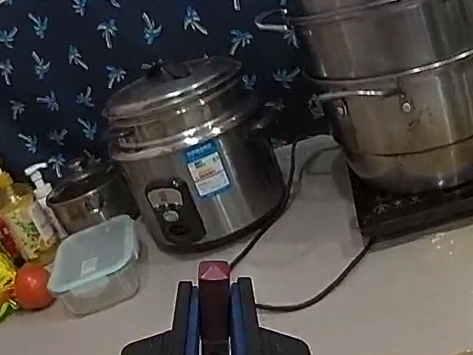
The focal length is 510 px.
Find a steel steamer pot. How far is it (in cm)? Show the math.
Pixel: (192, 148)
Edge pixels: (129, 186), (265, 116)
Span in the image = sqrt((265 - 129)^2 + (186 - 116)^2) = 153 px
True span: about 23.5 cm
Depth = focal length * true span / span in the image = 510 * 23.5 / 153 = 78.3 cm
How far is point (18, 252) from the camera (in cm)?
95.8
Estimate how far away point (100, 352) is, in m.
0.656
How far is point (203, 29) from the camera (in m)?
0.944
